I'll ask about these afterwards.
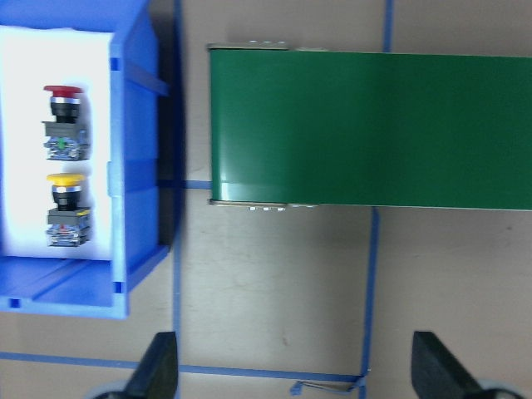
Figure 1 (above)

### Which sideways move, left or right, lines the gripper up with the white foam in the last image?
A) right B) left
B

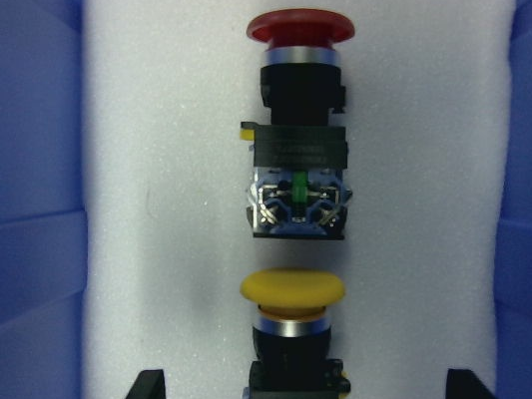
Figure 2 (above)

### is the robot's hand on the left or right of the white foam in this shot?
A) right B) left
A

